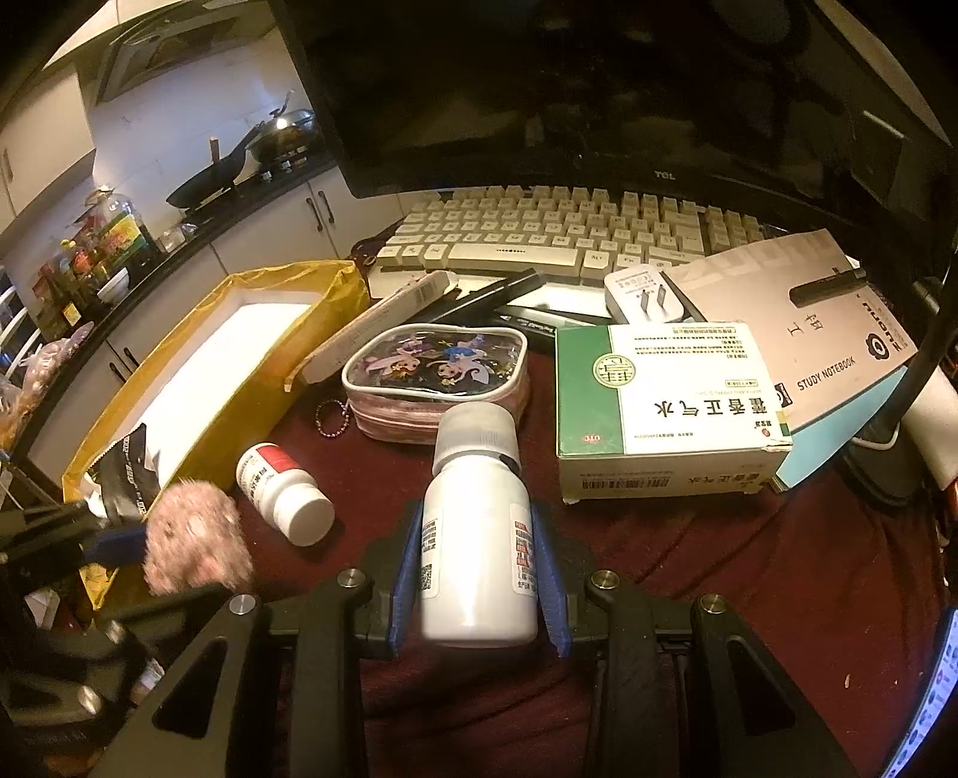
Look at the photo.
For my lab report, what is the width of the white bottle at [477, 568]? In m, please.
Roughly 0.031 m.
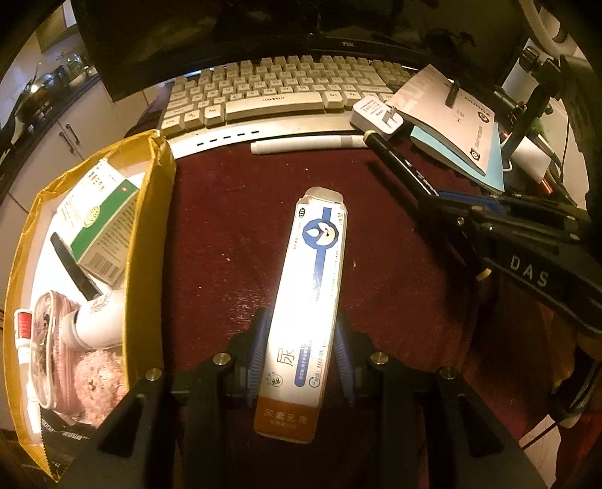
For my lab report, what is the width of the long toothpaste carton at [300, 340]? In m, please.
Roughly 0.030 m.
